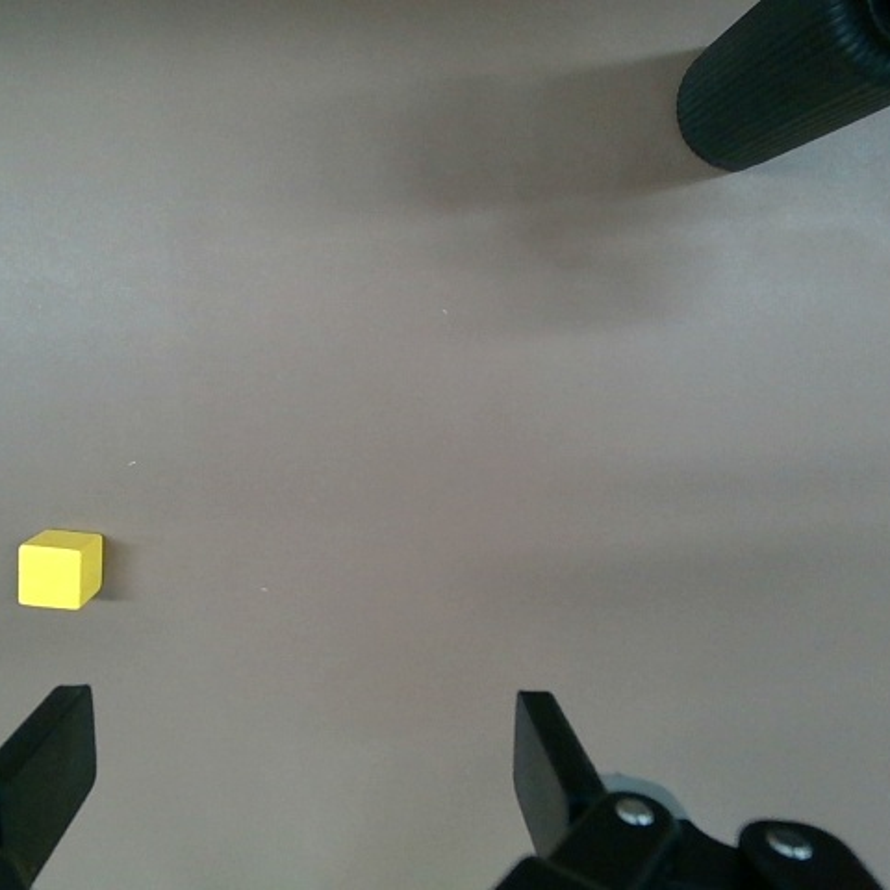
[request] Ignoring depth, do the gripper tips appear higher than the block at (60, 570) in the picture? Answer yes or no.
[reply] No.
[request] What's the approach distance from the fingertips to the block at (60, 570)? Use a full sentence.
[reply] Only counting the approach direction, the block at (60, 570) is forward of the fingertip plane by 38.3 centimetres.
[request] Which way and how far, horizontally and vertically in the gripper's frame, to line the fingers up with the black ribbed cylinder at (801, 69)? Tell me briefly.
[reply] Move the gripper 25.6 centimetres right and 23.9 centimetres up.
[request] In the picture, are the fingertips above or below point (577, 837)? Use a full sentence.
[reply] In the picture, the fingertips are above point (577, 837).
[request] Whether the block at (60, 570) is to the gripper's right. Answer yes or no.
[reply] No.
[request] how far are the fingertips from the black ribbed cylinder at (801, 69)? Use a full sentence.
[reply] The distance from the fingertips to the black ribbed cylinder at (801, 69) is 43.1 centimetres.
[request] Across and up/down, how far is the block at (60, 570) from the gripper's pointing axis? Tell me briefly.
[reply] Go 21.6 centimetres left and 7.9 centimetres down.
